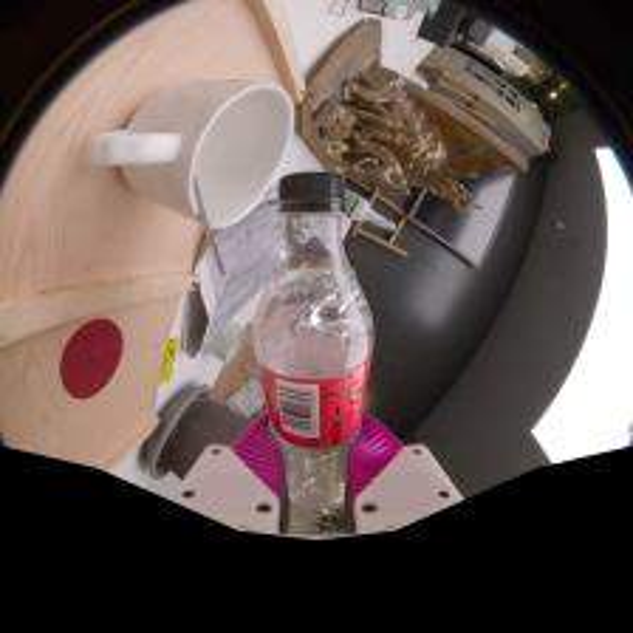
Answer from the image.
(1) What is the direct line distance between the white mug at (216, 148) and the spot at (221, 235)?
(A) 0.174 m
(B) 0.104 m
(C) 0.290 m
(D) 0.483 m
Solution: (A)
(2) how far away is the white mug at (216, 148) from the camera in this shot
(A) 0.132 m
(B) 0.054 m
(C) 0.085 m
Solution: (A)
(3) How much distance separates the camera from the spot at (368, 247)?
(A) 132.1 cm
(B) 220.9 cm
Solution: (B)
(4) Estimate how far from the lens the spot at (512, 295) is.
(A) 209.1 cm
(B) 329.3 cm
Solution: (A)
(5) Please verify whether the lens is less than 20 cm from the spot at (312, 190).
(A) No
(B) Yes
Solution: (B)
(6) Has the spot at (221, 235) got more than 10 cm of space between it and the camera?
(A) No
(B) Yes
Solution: (B)
